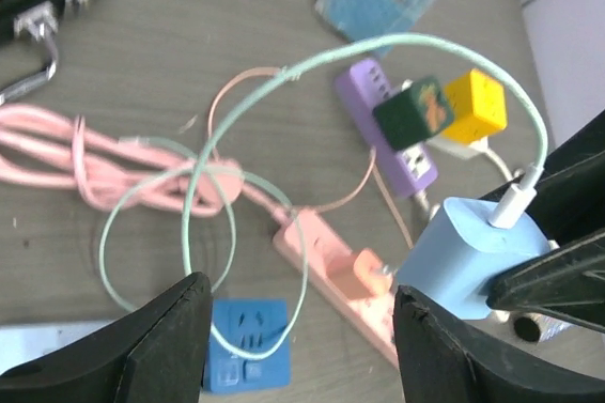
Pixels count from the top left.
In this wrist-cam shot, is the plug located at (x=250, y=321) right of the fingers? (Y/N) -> N
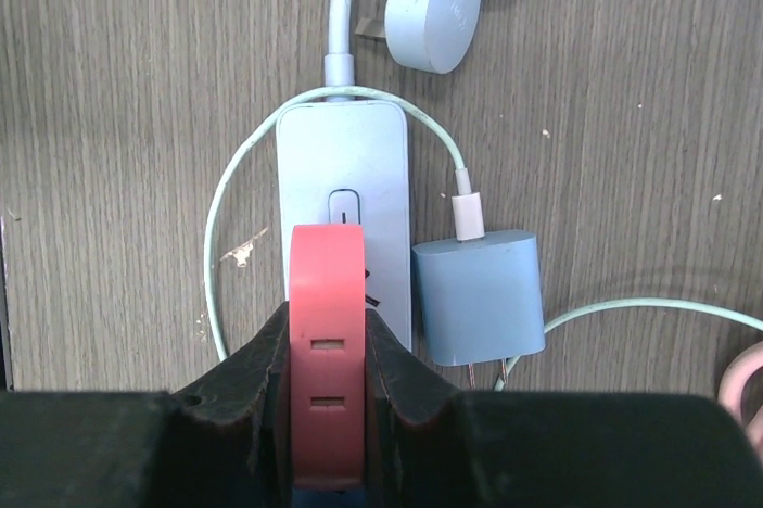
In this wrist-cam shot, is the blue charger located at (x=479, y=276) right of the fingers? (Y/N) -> Y
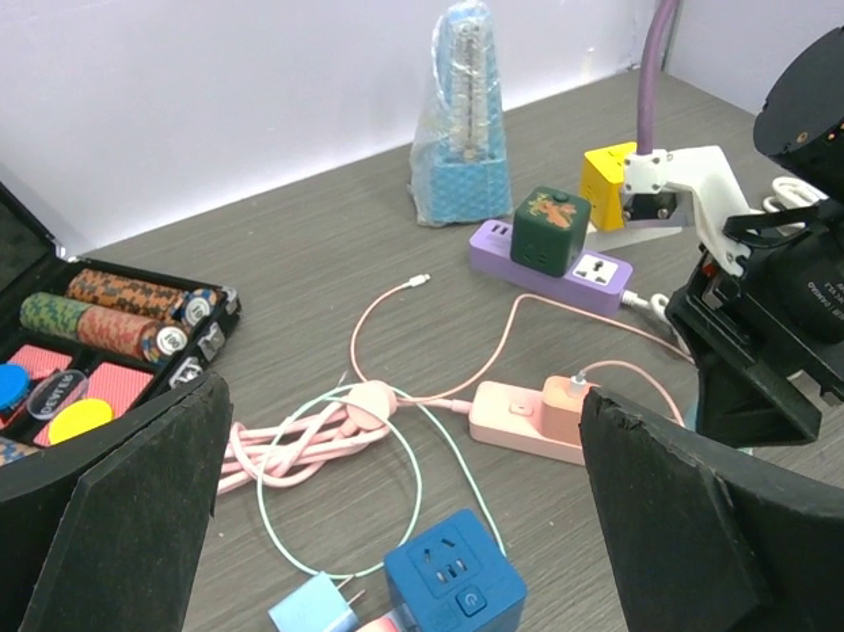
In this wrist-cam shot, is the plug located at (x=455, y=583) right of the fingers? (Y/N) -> Y
